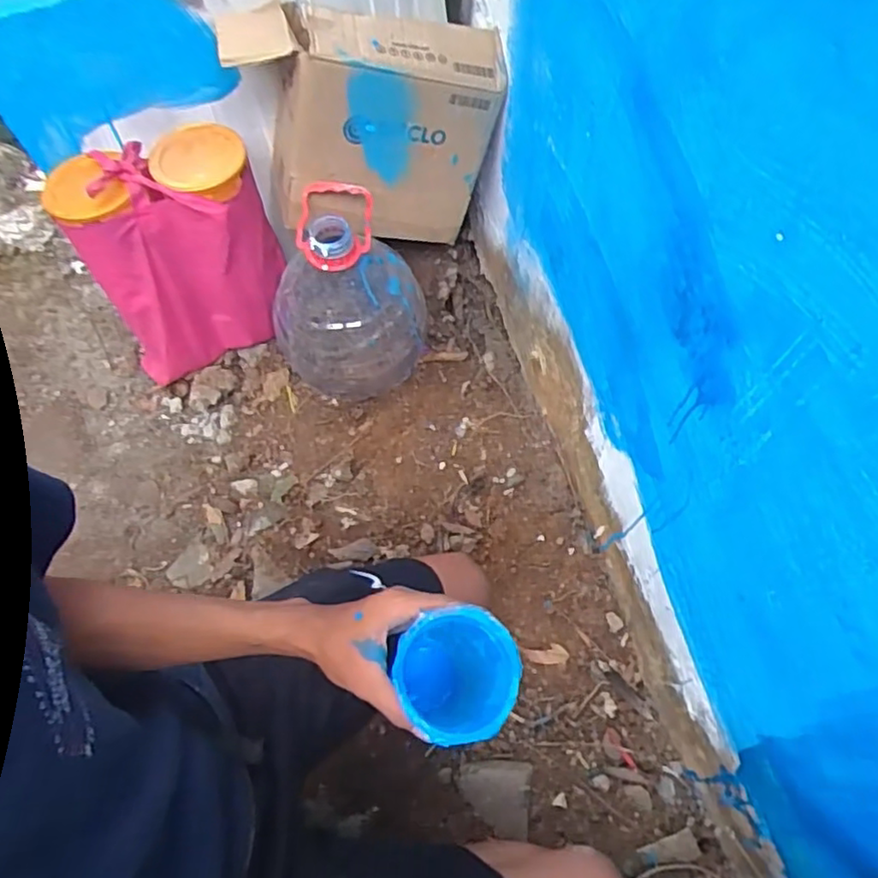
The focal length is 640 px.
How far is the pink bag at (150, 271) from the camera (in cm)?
98.9
